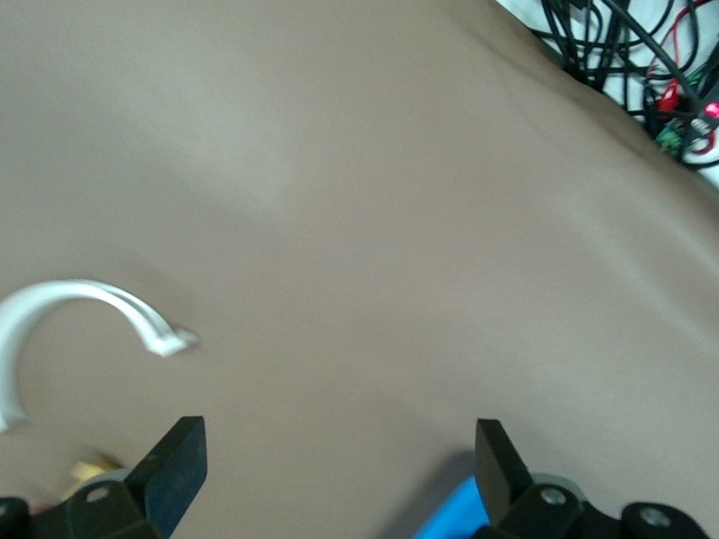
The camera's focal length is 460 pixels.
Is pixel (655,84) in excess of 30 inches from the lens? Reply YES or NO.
NO
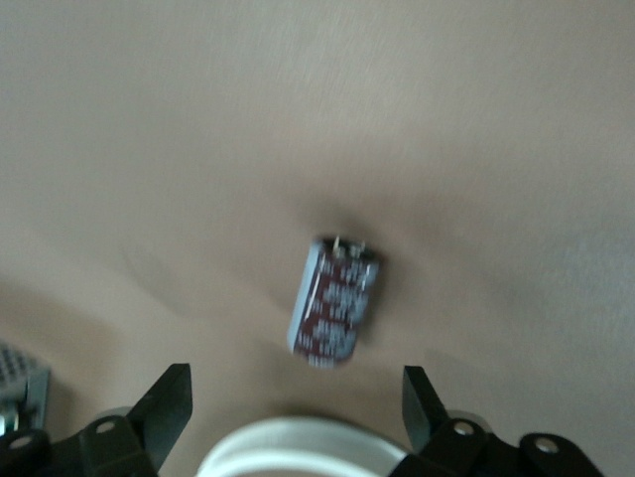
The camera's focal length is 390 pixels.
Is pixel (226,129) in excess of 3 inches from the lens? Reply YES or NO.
YES
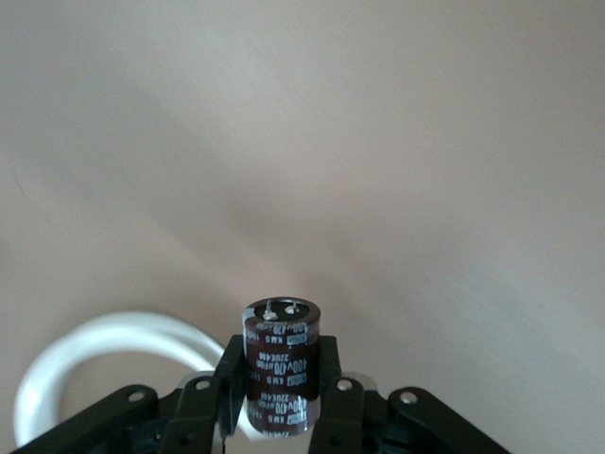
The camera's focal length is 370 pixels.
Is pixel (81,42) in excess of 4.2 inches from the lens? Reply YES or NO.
YES
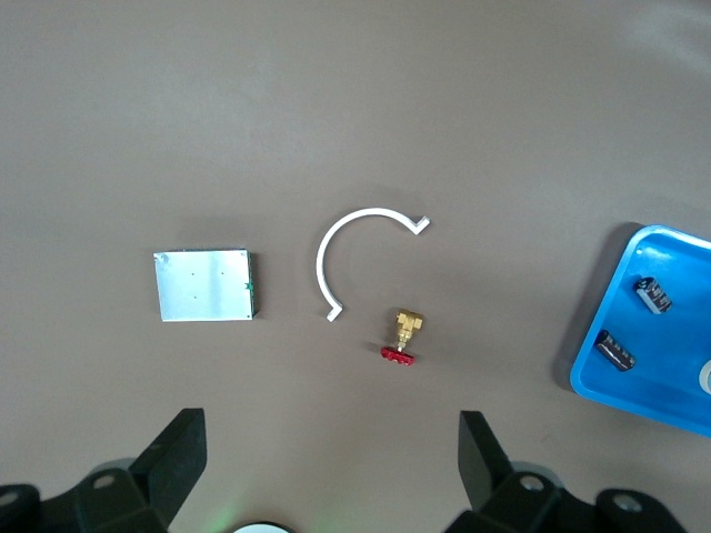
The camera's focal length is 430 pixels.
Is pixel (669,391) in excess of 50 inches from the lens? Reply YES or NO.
NO
